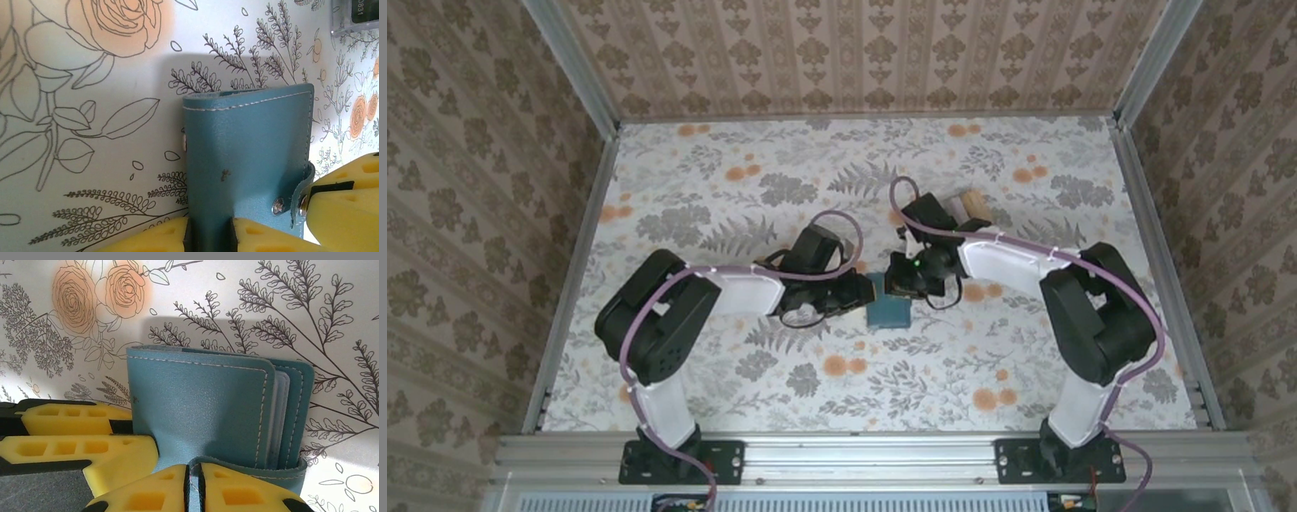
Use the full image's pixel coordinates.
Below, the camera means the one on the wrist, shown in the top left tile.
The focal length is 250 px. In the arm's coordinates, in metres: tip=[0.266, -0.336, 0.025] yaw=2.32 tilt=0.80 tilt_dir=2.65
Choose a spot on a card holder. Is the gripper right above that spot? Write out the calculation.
Card holder: at (248, 150)
Going straight down, the gripper lands at: (210, 229)
Offset right in the image ≈ 0.009 m
Offset up in the image ≈ 0.031 m
Image right, in the arm's axes = (cos(yaw), sin(yaw)) = (cos(2.32), sin(2.32)) = (-0.681, 0.732)
Image up, in the arm's axes = (-sin(yaw), cos(yaw)) = (-0.732, -0.681)
Move = offset right × image right + offset up × image up = 0.009 × (-0.681, 0.732) + 0.031 × (-0.732, -0.681) = (-0.029, -0.015) m
New position = tip + move = (0.266, -0.336) + (-0.029, -0.015) = (0.237, -0.351) m
Length of the move = √((-0.029)² + (-0.015)²) = 0.033 m
Lined up (within 0.02 m)? 0.033 ≥ 0.02, so no
